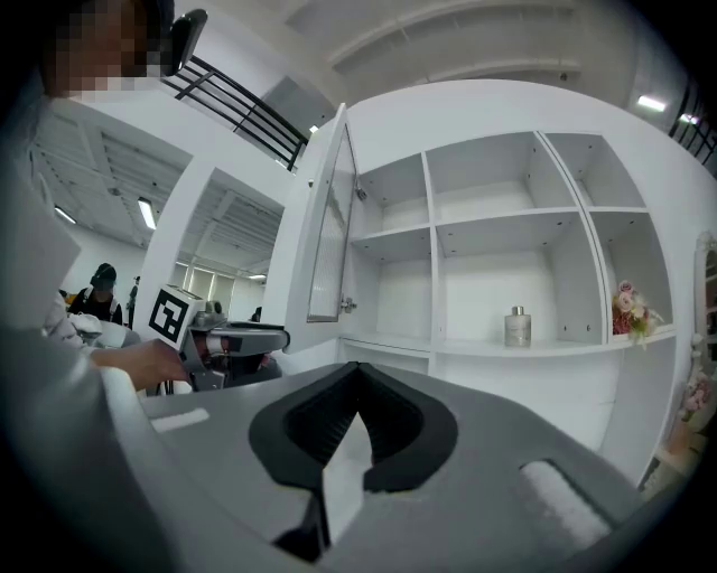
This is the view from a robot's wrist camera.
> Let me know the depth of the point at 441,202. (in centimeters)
63.6 centimeters
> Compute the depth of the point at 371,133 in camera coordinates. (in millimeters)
1018 millimeters
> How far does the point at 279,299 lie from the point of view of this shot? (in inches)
44.9 inches
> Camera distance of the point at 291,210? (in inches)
54.9 inches
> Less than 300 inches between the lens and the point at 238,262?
Yes
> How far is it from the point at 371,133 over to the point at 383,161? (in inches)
17.1 inches
